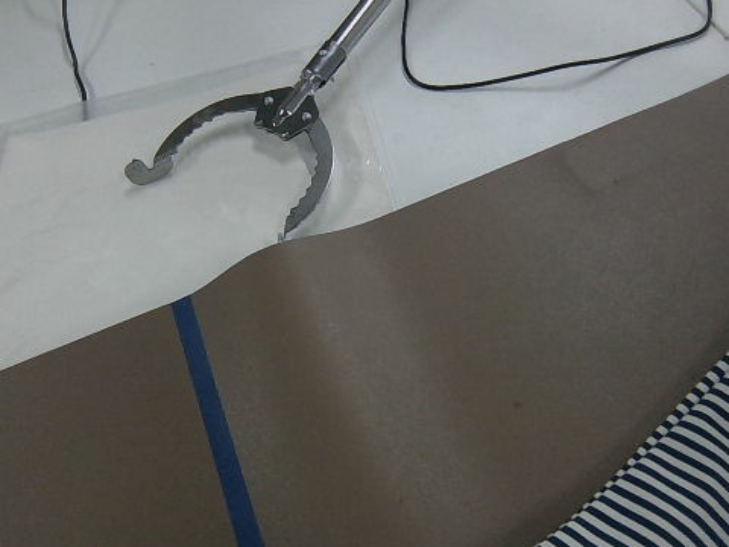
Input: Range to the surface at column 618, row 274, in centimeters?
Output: 31.4 cm.
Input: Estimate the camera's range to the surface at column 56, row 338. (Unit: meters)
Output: 0.459 m.
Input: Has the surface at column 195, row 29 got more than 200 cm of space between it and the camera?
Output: No.
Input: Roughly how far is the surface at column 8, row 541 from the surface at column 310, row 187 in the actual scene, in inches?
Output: 11.3 in.
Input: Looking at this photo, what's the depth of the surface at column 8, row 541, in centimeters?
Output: 29.0 cm.
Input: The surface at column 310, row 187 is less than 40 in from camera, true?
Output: Yes.
